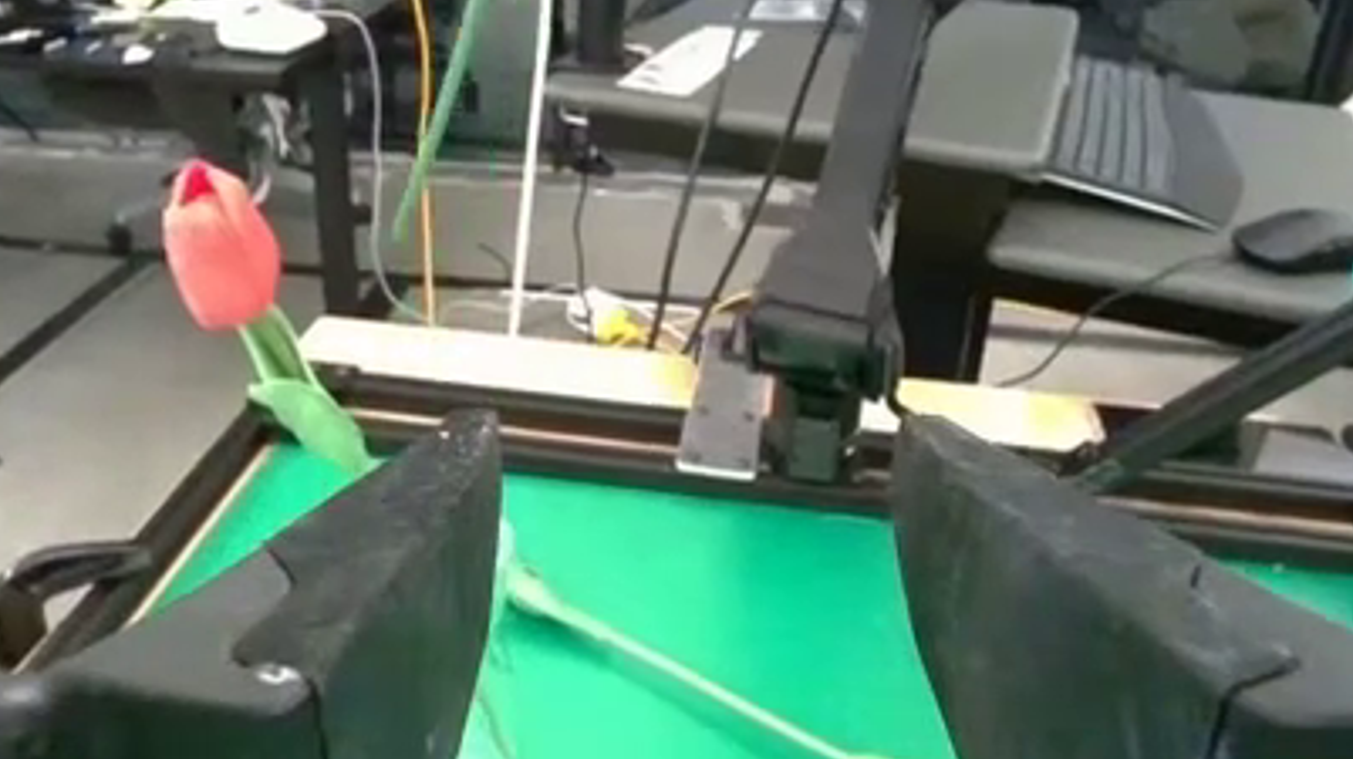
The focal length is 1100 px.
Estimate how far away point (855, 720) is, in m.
0.534
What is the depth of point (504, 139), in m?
3.552
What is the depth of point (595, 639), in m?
0.568
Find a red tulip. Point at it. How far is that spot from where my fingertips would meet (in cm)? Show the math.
Where the fingertips would meet: at (708, 458), depth ≈ 11.0 cm
Red tulip: at (217, 237), depth ≈ 30.0 cm
Forward = object depth − fingertip depth = 30.0 − 11.0 = 19.0 cm
Right of the fingertips ≈ -11.7 cm
Down from the fingertips ≈ -2.7 cm
Distance = √(forward² + right² + down²) = √(19.0² + (-11.7)² + (-2.7)²) = 22.5 cm
